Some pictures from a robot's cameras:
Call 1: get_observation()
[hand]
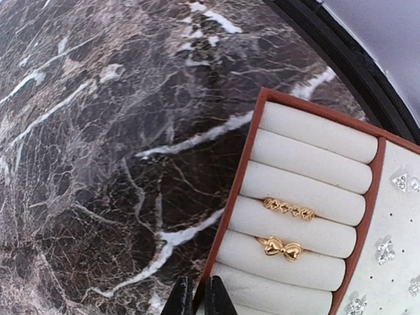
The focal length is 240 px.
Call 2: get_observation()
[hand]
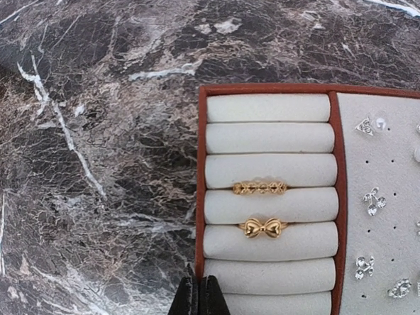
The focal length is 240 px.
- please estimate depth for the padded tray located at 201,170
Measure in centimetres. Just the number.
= 10.3
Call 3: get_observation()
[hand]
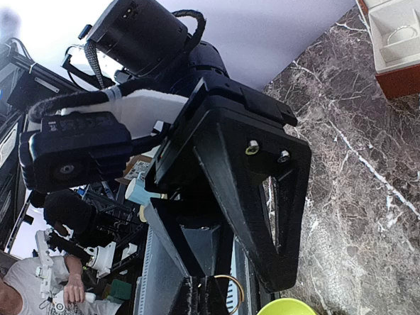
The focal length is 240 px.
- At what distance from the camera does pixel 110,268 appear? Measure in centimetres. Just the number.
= 88.0
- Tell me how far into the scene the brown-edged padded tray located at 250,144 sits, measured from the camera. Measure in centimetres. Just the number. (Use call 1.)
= 9.9
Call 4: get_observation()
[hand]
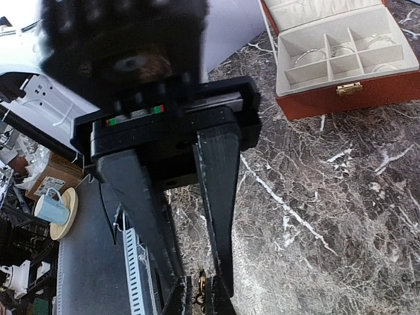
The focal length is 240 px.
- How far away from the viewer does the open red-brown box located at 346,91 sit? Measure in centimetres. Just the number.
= 29.9
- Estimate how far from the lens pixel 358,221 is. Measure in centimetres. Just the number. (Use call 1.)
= 9.3
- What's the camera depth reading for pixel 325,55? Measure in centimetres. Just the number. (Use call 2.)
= 12.3
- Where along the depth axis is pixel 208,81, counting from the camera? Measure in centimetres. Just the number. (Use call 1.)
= 12.6
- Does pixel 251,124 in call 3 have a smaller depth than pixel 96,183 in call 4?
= Yes.
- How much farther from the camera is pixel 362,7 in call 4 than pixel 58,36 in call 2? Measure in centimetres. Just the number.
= 16.5
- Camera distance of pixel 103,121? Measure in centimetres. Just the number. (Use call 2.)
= 13.8
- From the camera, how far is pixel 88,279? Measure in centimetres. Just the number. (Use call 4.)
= 50.1
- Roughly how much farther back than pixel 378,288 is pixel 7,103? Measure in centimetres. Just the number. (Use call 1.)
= 5.2
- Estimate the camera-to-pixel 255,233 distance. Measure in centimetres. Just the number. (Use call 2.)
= 9.2
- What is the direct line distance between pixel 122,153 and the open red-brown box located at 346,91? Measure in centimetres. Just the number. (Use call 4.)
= 31.7
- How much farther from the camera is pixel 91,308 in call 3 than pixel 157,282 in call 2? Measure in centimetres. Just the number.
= 65.4
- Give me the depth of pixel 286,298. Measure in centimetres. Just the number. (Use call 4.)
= 26.0
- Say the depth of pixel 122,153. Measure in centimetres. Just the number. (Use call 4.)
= 10.2
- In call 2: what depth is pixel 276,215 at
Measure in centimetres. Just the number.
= 9.4
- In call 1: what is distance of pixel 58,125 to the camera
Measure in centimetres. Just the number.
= 13.3
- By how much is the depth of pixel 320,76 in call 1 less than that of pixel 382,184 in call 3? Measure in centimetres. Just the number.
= 16.1
